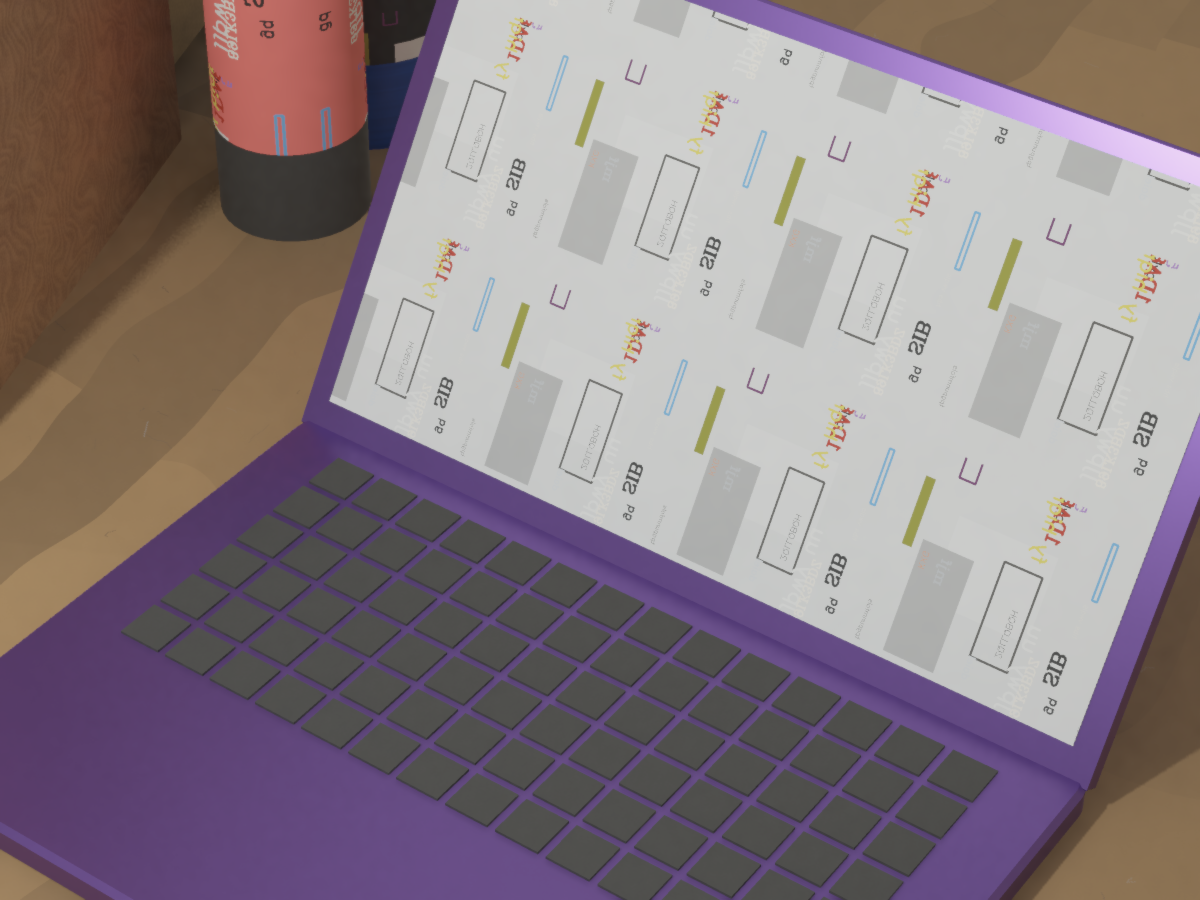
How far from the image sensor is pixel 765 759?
91.8 centimetres

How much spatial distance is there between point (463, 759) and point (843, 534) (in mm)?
142

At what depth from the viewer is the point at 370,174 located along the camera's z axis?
1.196 m

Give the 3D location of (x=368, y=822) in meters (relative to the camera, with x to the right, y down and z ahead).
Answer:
(-0.070, 0.113, 0.897)

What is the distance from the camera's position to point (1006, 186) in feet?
3.027

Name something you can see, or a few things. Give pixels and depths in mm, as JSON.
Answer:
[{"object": "laptop", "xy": [662, 498], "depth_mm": 982}]

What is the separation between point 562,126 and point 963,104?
14.5cm

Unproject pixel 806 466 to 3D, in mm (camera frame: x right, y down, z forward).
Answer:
(67, 5, 956)

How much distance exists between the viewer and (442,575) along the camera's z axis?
985 mm

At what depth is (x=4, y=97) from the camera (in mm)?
1043

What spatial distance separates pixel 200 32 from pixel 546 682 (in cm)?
45.1

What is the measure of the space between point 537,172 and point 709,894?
10.46 inches

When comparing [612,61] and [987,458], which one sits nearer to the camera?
[987,458]

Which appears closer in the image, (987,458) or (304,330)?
(987,458)

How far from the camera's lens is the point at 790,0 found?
130.7 cm

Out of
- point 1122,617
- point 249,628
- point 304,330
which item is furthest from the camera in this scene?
point 304,330

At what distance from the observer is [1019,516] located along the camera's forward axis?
921 mm

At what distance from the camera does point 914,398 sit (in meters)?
0.938
